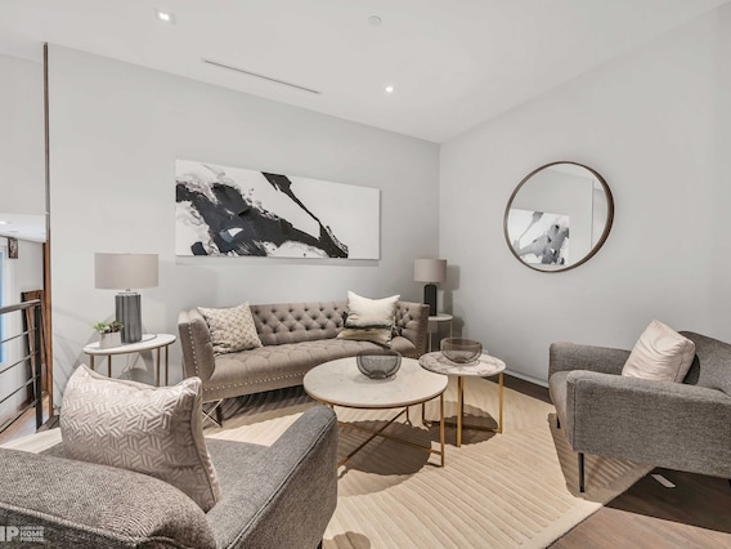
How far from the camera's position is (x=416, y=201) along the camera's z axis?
14.5 ft

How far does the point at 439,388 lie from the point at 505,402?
4.09 feet

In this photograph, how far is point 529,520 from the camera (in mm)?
1577

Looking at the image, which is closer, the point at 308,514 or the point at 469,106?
the point at 308,514

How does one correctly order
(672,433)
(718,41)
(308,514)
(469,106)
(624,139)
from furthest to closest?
1. (469,106)
2. (624,139)
3. (718,41)
4. (672,433)
5. (308,514)

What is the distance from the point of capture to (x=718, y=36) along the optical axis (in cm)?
217

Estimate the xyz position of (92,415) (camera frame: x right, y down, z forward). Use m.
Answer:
(-0.64, 0.33, 0.86)

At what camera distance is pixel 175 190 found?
3.13 meters

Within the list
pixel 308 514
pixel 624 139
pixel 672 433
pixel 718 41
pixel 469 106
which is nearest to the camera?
pixel 308 514

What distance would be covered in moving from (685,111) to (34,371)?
4946mm

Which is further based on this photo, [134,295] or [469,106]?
[469,106]

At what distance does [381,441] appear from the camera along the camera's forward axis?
7.55 ft

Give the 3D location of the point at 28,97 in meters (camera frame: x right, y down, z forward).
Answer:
(-2.72, -1.44, 2.96)

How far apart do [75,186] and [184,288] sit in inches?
43.3

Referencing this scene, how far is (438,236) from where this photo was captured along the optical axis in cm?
456

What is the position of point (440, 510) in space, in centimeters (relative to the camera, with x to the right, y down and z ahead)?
(36, 112, 165)

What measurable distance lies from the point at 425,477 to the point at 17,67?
4283mm

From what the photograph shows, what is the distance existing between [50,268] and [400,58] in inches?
124

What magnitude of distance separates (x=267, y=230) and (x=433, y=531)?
9.24 feet

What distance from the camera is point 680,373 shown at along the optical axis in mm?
1761

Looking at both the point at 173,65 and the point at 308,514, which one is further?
the point at 173,65

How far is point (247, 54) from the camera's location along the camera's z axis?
2784 mm

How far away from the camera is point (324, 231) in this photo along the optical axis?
379cm
